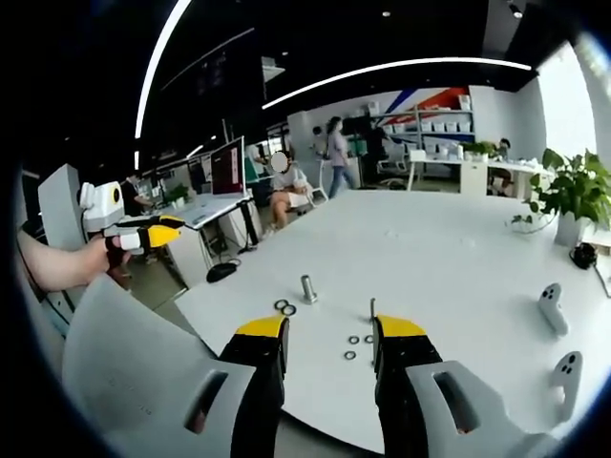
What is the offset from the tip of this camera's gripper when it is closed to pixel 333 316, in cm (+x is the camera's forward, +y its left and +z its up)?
(23.6, -1.0, -11.0)

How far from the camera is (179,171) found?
4073 mm

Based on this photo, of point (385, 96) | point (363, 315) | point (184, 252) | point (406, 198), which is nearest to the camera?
point (363, 315)

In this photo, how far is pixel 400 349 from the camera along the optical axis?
0.07 meters

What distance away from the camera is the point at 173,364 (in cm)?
20.6

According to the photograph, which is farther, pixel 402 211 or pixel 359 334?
pixel 402 211

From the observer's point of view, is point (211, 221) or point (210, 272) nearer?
point (210, 272)

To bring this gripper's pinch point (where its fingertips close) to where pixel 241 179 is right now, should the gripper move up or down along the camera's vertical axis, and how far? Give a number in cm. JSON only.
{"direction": "up", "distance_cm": 24.7}

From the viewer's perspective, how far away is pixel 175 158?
3896mm

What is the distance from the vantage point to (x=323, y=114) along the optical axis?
5574 millimetres

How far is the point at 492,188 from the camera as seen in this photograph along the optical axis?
2.79 m

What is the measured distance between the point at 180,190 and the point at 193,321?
10.746 feet

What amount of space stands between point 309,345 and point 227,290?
0.30 m

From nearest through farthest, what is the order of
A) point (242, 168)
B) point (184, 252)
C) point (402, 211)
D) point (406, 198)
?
1. point (242, 168)
2. point (402, 211)
3. point (406, 198)
4. point (184, 252)

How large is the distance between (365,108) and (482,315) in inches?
236.12

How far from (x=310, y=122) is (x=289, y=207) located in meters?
4.67

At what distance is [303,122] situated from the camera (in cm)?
565.0

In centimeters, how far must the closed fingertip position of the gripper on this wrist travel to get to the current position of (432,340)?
24.8

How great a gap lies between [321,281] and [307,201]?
2.05 metres

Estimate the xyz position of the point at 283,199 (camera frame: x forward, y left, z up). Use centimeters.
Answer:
(241.1, 47.7, 36.7)

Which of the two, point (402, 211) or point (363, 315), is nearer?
point (363, 315)

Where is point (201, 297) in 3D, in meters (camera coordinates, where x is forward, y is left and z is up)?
(0.469, 0.335, -0.187)

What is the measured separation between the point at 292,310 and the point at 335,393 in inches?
8.15

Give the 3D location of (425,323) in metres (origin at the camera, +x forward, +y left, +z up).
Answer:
(0.295, -0.181, -0.165)

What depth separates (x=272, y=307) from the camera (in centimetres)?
40.9

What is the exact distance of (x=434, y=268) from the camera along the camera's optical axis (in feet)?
1.41

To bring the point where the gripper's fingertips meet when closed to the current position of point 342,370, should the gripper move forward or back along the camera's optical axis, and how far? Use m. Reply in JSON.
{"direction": "forward", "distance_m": 0.123}
